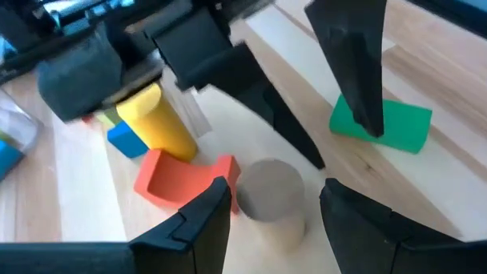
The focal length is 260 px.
Input: Test item: indicate whether the green block seen at (407,118) is located left or right of the gripper.
Output: right
Input: Gripper needs to face the yellow cylinder seen at (147,113). What's the shift across and up/down? Round it.
Output: left: 3 inches and up: 1 inch
Input: How far apart are the jaw tips and the blue block seen at (122,137)? Round it.
Output: approx. 5 inches
Input: How much more must the gripper move forward for its fingers to be level with the yellow cylinder seen at (147,113)? Round it.
Output: approx. 2 inches
Input: How much more must the gripper move forward for its fingers to be level with the green block seen at (407,118)? Round it.
Output: approx. 3 inches
